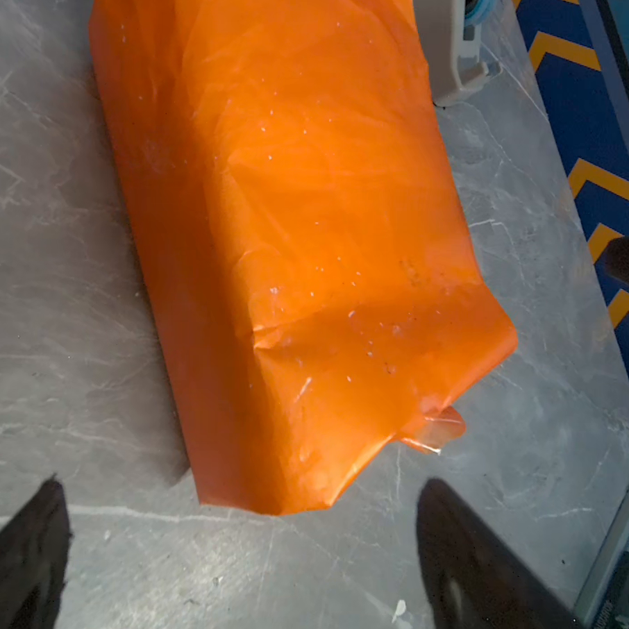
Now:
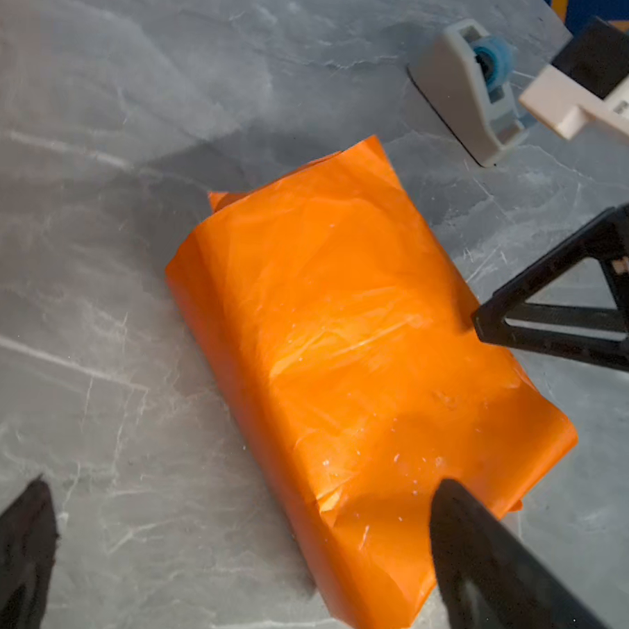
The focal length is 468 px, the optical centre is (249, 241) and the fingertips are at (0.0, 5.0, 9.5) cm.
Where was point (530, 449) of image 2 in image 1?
[480, 345]
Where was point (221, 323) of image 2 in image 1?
[172, 76]
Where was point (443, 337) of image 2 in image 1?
[420, 205]
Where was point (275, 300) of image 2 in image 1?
[256, 72]
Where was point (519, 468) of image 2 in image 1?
[468, 360]
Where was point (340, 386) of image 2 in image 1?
[307, 209]
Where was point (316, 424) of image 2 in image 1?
[272, 241]
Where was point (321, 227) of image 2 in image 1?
[326, 18]
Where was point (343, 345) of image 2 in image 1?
[321, 164]
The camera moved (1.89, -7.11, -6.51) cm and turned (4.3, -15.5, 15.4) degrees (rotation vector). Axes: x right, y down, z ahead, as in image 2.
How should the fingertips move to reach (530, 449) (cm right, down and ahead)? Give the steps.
In image 1: (480, 345)
Lens distortion: small
With the camera's turn undone = (480, 345) rotated by (-4.3, 15.5, -15.4) degrees = (703, 308)
Shift in x = 703 - 530 = 173 px
Pixels from centre = 703 - 249 = 454 px
Depth = (focal length * move right - pixels from centre * move ahead) / shift = (468 * 1.89 - 454 * (-6.51)) / 173 = (884.52 - (-2955.54)) / 173 = 3840.06 / 173 = 22.2 cm
Right of the camera: about 13.4 cm
Down from the camera: about 9.3 cm
From the fingertips = (right, down, depth) - fingertips = (13.4, 9.3, 22.2) - (0.0, 5.0, 9.5) = (13.4, 4.3, 12.7) cm
Is that point where the fingertips would close? no
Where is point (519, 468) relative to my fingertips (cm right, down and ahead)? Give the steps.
In image 1: (468, 360)
Lens distortion: small
With the camera's turn undone = (468, 360) rotated by (-4.3, 15.5, -15.4) degrees = (693, 330)
Shift in x = 693 - 519 = 174 px
Pixels from centre = 693 - 249 = 444 px
Depth = (focal length * move right - pixels from centre * move ahead) / shift = (468 * 1.89 - 444 * (-6.51)) / 174 = (884.52 - (-2890.44)) / 174 = 3774.96 / 174 = 21.7 cm
Right of the camera: about 12.6 cm
Down from the camera: about 9.9 cm
From the fingertips = (right, down, depth) - fingertips = (12.6, 9.9, 21.7) - (0.0, 5.0, 9.5) = (12.6, 4.9, 12.2) cm
Is that point where the fingertips would close? no
